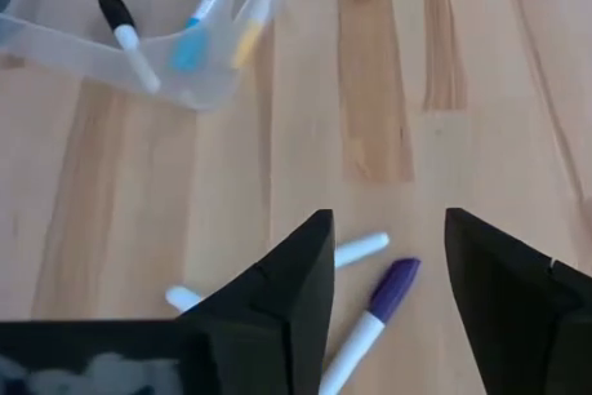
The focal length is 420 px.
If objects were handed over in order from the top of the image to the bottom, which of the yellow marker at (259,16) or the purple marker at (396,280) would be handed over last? The purple marker
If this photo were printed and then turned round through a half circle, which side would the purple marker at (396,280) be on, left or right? Left
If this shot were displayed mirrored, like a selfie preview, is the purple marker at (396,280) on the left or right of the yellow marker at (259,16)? Left
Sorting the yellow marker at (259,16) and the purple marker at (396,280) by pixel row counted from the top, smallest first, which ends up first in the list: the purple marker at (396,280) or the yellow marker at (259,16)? The yellow marker
